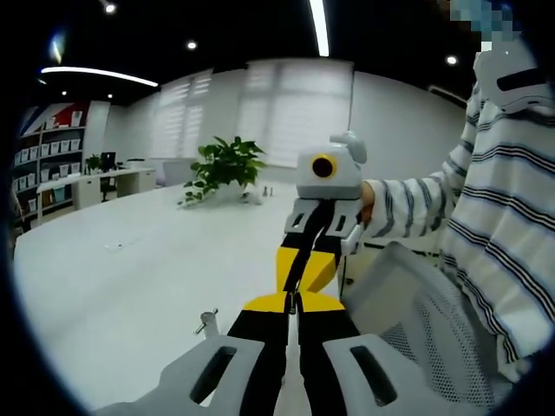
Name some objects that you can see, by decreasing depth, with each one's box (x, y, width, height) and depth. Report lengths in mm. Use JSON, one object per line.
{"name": "white window blind", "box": [150, 72, 61, 86], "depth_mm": 2726}
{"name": "white window blind", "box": [237, 60, 115, 107], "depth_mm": 2353}
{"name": "green potted plant", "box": [185, 136, 81, 68], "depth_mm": 868}

